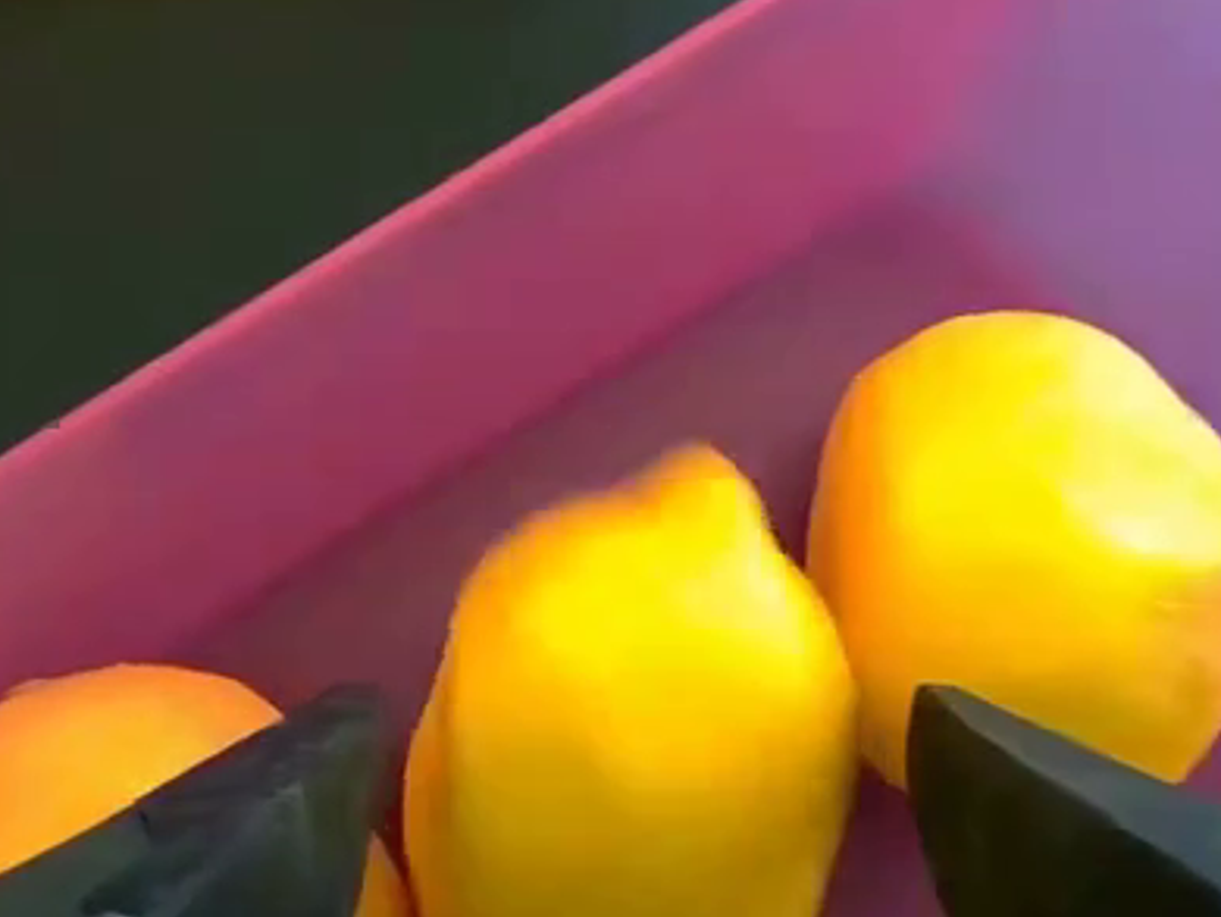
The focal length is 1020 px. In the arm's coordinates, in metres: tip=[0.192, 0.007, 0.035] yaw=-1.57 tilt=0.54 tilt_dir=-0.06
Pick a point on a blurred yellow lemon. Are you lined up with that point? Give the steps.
Blurred yellow lemon: at (637, 777)
Spot straight below the gripper: (612, 728)
Offset right in the picture ≈ 0.002 m
Offset up in the picture ≈ -0.005 m
Picture right, in the arm's axes = (cos(yaw), sin(yaw)) = (cos(-1.57), sin(-1.57)) = (0.001, -1.000)
Picture up, in the arm's axes = (-sin(yaw), cos(yaw)) = (1.000, 0.001)
Move = offset right * picture right + offset up * picture up = 0.002 * (0.001, -1.000) + (-0.005) * (1.000, 0.001) = (-0.005, -0.002) m
Goal = tip + move = (0.192, 0.007) + (-0.005, -0.002) = (0.187, 0.005) m
Length of the move = sqrt((-0.005)^2 + (-0.002)^2) = 0.005 m
Lined up (within 0.02 m)? 0.005 < 0.02, so yes
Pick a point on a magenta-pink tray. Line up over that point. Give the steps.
Magenta-pink tray: at (449, 386)
Spot straight below the gripper: (612, 728)
Offset right in the picture ≈ -0.019 m
Offset up in the picture ≈ 0.047 m
Picture right, in the arm's axes = (cos(yaw), sin(yaw)) = (cos(-1.57), sin(-1.57)) = (0.001, -1.000)
Picture up, in the arm's axes = (-sin(yaw), cos(yaw)) = (1.000, 0.001)
Move = offset right * picture right + offset up * picture up = -0.019 * (0.001, -1.000) + 0.047 * (1.000, 0.001) = (0.047, 0.019) m
Goal = tip + move = (0.192, 0.007) + (0.047, 0.019) = (0.239, 0.026) m
Length of the move = sqrt(0.047^2 + 0.019^2) = 0.051 m
Already lined up (within 0.02 m)? 0.051 >= 0.02, so no
